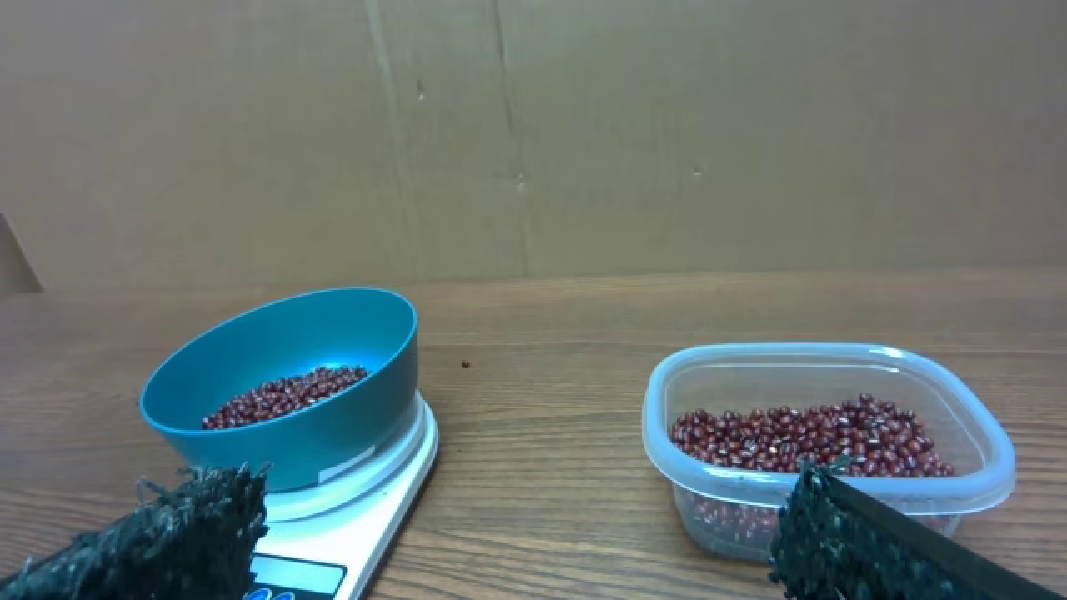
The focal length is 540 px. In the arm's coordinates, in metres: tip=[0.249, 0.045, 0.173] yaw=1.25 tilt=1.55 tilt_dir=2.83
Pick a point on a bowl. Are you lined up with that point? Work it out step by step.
Bowl: at (292, 375)
Going straight down, the gripper lands: below the picture
Offset right in the picture: about -0.203 m
Offset up in the picture: about 0.274 m
Picture right, in the arm's axes = (cos(yaw), sin(yaw)) = (cos(1.25), sin(1.25)) = (0.315, 0.949)
Picture up, in the arm's axes = (-sin(yaw), cos(yaw)) = (-0.949, 0.315)
Move = offset right * picture right + offset up * picture up = -0.203 * (0.315, 0.949) + 0.274 * (-0.949, 0.315) = (-0.324, -0.106) m
New position = tip + move = (0.249, 0.045) + (-0.324, -0.106) = (-0.075, -0.061) m
Distance to move = sqrt((-0.324)^2 + (-0.106)^2) = 0.341 m
Lined up (within 0.02 m)? 0.341 >= 0.02, so no
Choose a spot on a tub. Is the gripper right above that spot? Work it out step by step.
Tub: at (826, 440)
Going straight down, the gripper lands: below the picture
Offset right in the picture: about 0.149 m
Offset up in the picture: about 0.170 m
Picture right, in the arm's axes = (cos(yaw), sin(yaw)) = (cos(1.25), sin(1.25)) = (0.315, 0.949)
Picture up, in the arm's axes = (-sin(yaw), cos(yaw)) = (-0.949, 0.315)
Move = offset right * picture right + offset up * picture up = 0.149 * (0.315, 0.949) + 0.170 * (-0.949, 0.315) = (-0.114, 0.195) m
New position = tip + move = (0.249, 0.045) + (-0.114, 0.195) = (0.135, 0.240) m
Distance to move = sqrt((-0.114)^2 + 0.195^2) = 0.226 m
Lined up (within 0.02 m)? 0.226 >= 0.02, so no
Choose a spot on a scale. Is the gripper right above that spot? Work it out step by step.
Scale: at (359, 502)
Going straight down, the gripper lands: below the picture
Offset right in the picture: about -0.123 m
Offset up in the picture: about 0.164 m
Picture right, in the arm's axes = (cos(yaw), sin(yaw)) = (cos(1.25), sin(1.25)) = (0.315, 0.949)
Picture up, in the arm's axes = (-sin(yaw), cos(yaw)) = (-0.949, 0.315)
Move = offset right * picture right + offset up * picture up = -0.123 * (0.315, 0.949) + 0.164 * (-0.949, 0.315) = (-0.194, -0.065) m
New position = tip + move = (0.249, 0.045) + (-0.194, -0.065) = (0.055, -0.020) m
Distance to move = sqrt((-0.194)^2 + (-0.065)^2) = 0.205 m
Lined up (within 0.02 m)? 0.205 >= 0.02, so no
